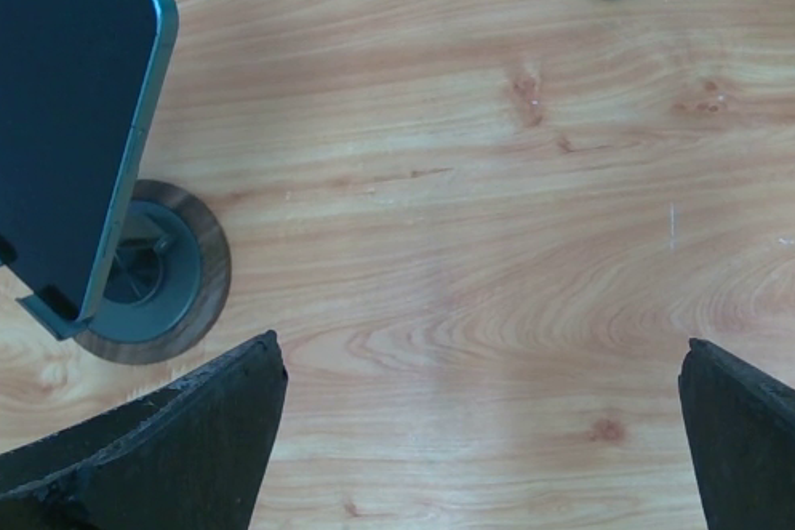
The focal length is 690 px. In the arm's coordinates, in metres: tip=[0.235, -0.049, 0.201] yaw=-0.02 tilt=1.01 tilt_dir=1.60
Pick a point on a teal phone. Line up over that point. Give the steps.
Teal phone: pixel (63, 104)
Spot straight below the gripper: (509, 352)
Gap right in the picture ~ -0.145 m
Gap up in the picture ~ 0.079 m
Picture right, in the arm's axes = (cos(yaw), sin(yaw)) = (cos(-0.02), sin(-0.02)) = (1.000, -0.020)
Picture up, in the arm's axes = (-sin(yaw), cos(yaw)) = (0.020, 1.000)
Move = gap right * picture right + gap up * picture up = -0.145 * (1.000, -0.020) + 0.079 * (0.020, 1.000) = (-0.143, 0.082) m
New position = tip + move = (0.235, -0.049) + (-0.143, 0.082) = (0.092, 0.033) m
Length of the move = sqrt((-0.143)**2 + 0.082**2) = 0.165 m
Lined up already (within 0.02 m)? 0.165 >= 0.02, so no
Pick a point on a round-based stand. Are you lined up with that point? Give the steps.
Round-based stand: pixel (171, 298)
Spot straight below the gripper: (509, 352)
Gap right in the picture ~ -0.167 m
Gap up in the picture ~ 0.025 m
Picture right, in the arm's axes = (cos(yaw), sin(yaw)) = (cos(-0.02), sin(-0.02)) = (1.000, -0.020)
Picture up, in the arm's axes = (-sin(yaw), cos(yaw)) = (0.020, 1.000)
Move = gap right * picture right + gap up * picture up = -0.167 * (1.000, -0.020) + 0.025 * (0.020, 1.000) = (-0.167, 0.028) m
New position = tip + move = (0.235, -0.049) + (-0.167, 0.028) = (0.068, -0.021) m
Length of the move = sqrt((-0.167)**2 + 0.028**2) = 0.169 m
Lined up (within 0.02 m)? 0.169 >= 0.02, so no
